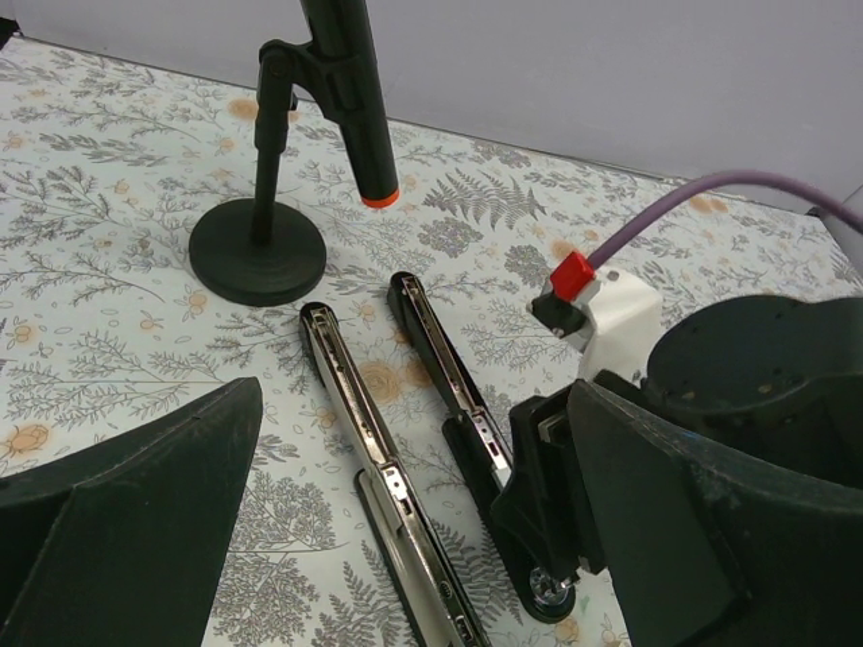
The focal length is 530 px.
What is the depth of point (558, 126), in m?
0.70
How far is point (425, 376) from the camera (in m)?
0.44
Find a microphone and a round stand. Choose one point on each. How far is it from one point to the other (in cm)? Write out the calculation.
Microphone: pixel (340, 27), depth ≈ 30.4 cm
Round stand: pixel (247, 272), depth ≈ 42.9 cm
Gap across the image ≈ 16.0 cm
Depth gap = 42.9 − 30.4 = 12.5 cm
Total distance = √(gap across the image² + depth gap²) = √(16.0² + 12.5²) = 20.3 cm
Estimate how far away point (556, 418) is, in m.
0.26
